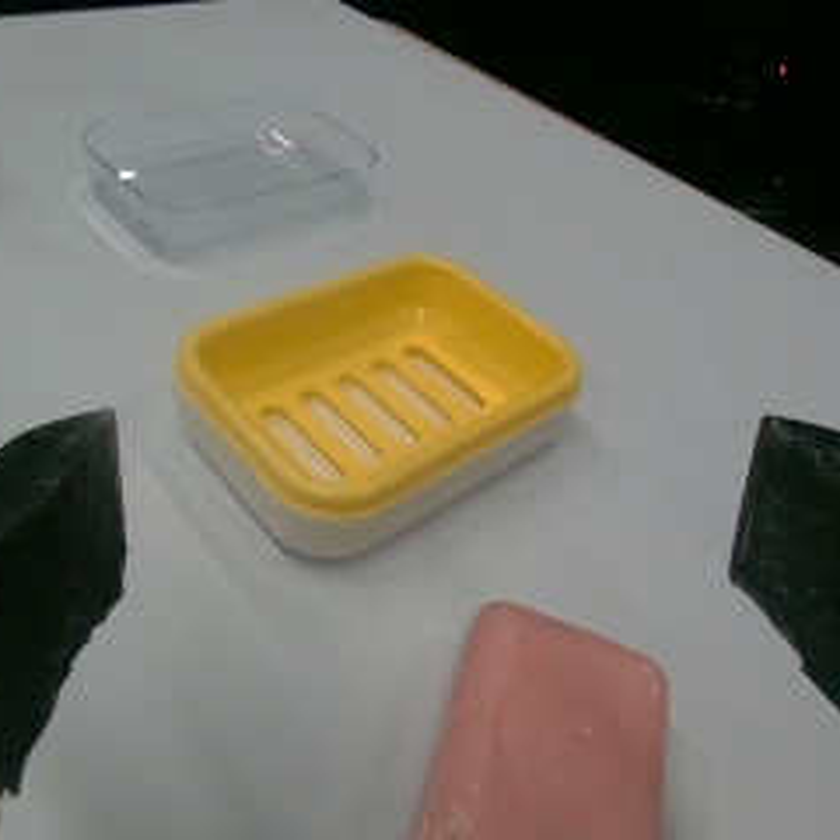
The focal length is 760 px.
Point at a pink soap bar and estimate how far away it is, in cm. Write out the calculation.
Location: (551, 729)
Endpoints: (442, 721), (666, 721)
Size in pixels = 666 − 442 = 224 px
Actual size ≈ 5.6 cm
Depth = focal length × actual size ÷ size in pixels = 760 × 5.6 ÷ 224 = 19.0 cm
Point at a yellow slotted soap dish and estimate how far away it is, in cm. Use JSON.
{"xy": [383, 400], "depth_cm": 28.5}
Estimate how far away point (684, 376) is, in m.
0.340
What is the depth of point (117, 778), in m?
0.188
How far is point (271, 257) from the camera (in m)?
0.364
